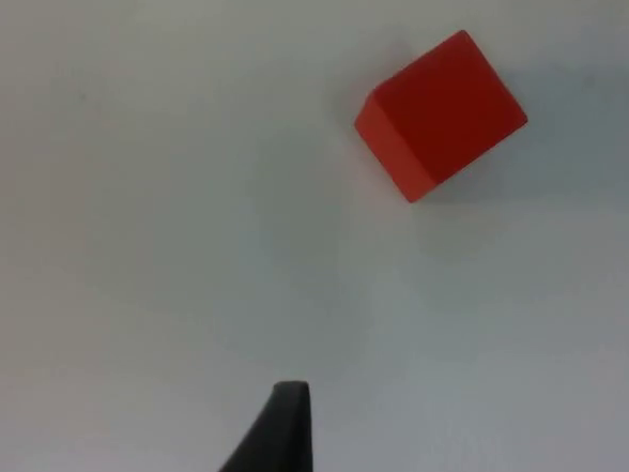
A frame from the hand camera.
How far away does the spot at (131, 283) sit from the point where this was shot? Roughly is fine.

30 centimeters

From the camera, how far is the spot at (65, 394)? Roughly is fine.

29 centimeters

What's the distance from my viewpoint to the spot at (447, 341)? Roughly is fine.

31 centimeters

Quick check: how far is the spot at (68, 167) from the spot at (447, 341)? Roughly is fine.

19 centimeters

how far away is the spot at (532, 272) from the camera in this shot
Roughly is fine.

32 centimeters

